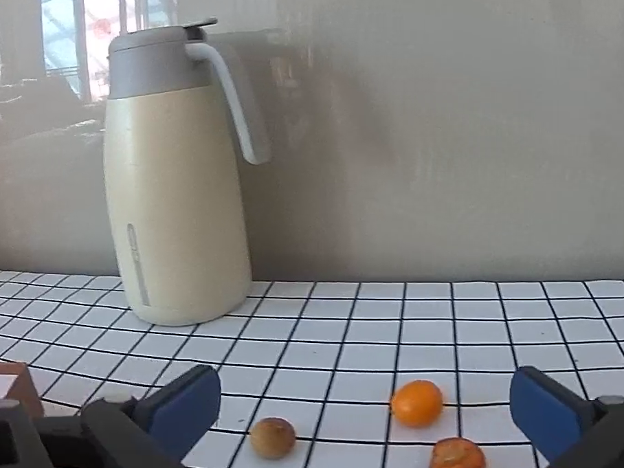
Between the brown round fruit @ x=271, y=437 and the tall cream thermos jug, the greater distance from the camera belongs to the tall cream thermos jug.
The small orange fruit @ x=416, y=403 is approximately 34 mm in width.
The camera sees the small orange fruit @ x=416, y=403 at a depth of 315 mm.
